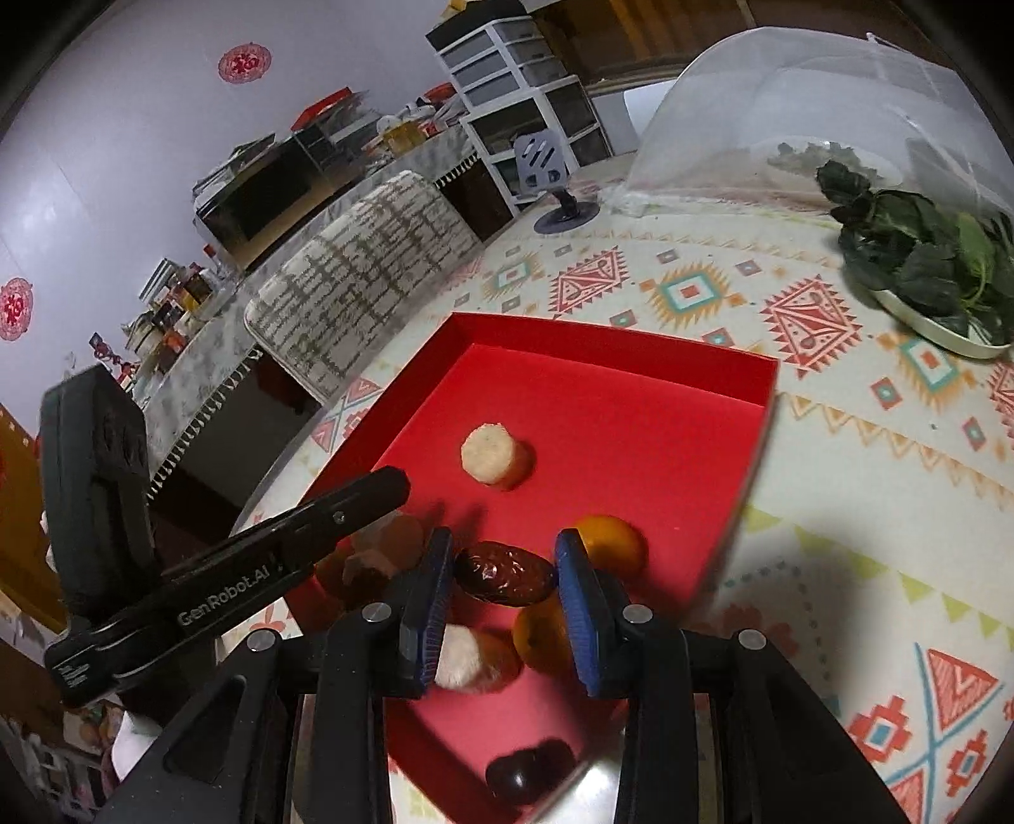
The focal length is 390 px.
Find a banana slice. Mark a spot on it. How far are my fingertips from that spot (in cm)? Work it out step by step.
Where the fingertips would meet: pixel (504, 545), depth ≈ 12.9 cm
Banana slice: pixel (488, 454), depth ≈ 20.1 cm
Forward = object depth − fingertip depth = 20.1 − 12.9 = 7.2 cm
Right of the fingertips ≈ -0.7 cm
Down from the fingertips ≈ -2.8 cm
Distance = √(forward² + right² + down²) = √(7.2² + (-0.7)² + (-2.8)²) = 7.8 cm
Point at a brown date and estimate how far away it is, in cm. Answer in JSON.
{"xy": [504, 573], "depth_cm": 10.5}
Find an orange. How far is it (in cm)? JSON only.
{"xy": [612, 544], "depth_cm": 14.1}
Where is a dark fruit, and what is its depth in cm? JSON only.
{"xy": [530, 769], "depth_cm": 10.2}
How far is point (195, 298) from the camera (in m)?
0.89
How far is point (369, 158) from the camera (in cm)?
110.5
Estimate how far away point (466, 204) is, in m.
1.30
